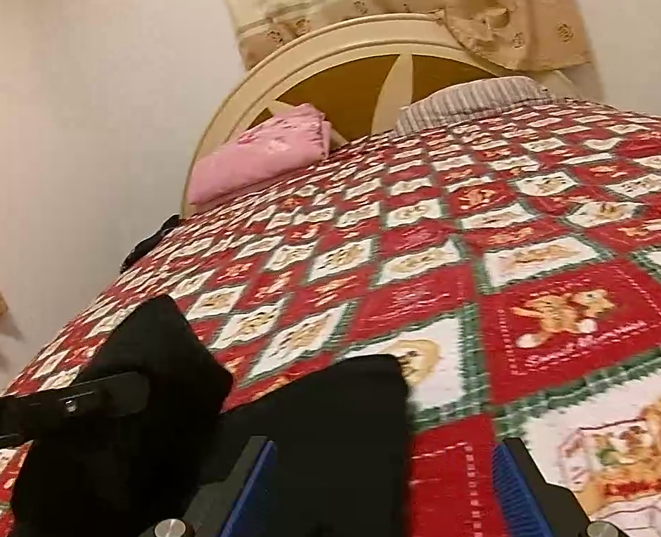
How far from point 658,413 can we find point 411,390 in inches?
4.35

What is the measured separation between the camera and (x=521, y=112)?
4.047 ft

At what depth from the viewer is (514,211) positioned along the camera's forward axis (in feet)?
1.464

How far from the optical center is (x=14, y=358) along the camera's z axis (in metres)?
1.467

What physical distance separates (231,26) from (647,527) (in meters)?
2.209

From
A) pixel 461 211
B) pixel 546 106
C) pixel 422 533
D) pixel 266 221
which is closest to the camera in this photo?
pixel 422 533

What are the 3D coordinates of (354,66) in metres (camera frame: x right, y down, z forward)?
(0.083, -0.885, 1.738)

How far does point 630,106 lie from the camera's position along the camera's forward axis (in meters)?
1.527

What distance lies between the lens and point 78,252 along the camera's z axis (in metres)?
2.011

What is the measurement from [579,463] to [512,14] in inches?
75.92

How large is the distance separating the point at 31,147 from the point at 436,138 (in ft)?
6.563

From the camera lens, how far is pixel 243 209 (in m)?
1.307

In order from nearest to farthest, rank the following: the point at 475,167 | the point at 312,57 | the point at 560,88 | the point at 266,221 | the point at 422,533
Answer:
the point at 422,533 → the point at 475,167 → the point at 266,221 → the point at 560,88 → the point at 312,57

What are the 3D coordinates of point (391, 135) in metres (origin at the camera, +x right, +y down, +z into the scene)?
(0.215, -0.501, 1.550)

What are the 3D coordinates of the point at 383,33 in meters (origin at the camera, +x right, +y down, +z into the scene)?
(0.196, -1.024, 1.662)

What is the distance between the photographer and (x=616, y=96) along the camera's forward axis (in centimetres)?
153.4

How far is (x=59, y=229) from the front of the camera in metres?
1.916

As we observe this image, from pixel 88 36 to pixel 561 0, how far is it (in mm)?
2394

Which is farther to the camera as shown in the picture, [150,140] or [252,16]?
[150,140]

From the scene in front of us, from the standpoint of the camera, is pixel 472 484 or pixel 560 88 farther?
pixel 560 88

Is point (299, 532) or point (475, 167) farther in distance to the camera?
point (475, 167)

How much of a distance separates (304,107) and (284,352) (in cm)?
162.8

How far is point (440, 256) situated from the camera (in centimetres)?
37.8
